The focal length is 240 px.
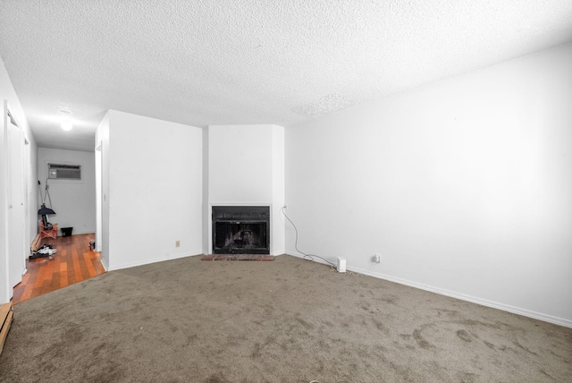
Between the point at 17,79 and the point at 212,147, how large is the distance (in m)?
2.41

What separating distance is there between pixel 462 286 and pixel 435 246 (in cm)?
46

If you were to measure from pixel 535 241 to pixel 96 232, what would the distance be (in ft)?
21.1

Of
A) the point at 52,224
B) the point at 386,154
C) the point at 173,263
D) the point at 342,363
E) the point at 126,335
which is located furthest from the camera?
the point at 52,224

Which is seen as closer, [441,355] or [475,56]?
[441,355]

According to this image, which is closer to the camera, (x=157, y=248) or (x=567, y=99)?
(x=567, y=99)

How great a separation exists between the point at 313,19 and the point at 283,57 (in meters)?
0.54

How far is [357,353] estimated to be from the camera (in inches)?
66.6

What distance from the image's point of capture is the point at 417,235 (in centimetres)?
289

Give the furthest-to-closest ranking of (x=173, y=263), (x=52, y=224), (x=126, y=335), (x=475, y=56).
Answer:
1. (x=52, y=224)
2. (x=173, y=263)
3. (x=475, y=56)
4. (x=126, y=335)

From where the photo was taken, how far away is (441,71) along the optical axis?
2.50m

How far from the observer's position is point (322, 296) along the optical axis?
2.63 meters

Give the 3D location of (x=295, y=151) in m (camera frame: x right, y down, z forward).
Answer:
(0.17, -0.73, 4.40)

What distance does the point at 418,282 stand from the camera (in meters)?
2.88

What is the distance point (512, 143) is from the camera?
2295 mm

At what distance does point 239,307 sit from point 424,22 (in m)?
2.88

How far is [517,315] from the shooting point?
2230mm

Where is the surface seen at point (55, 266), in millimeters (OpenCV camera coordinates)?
(-3599, 1167, 3748)

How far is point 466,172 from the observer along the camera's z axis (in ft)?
8.39

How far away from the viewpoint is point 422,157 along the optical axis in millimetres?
2871

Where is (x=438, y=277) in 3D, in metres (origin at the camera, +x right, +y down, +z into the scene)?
(1.74, 0.98, 2.73)

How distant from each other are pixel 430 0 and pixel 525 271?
2.46 m
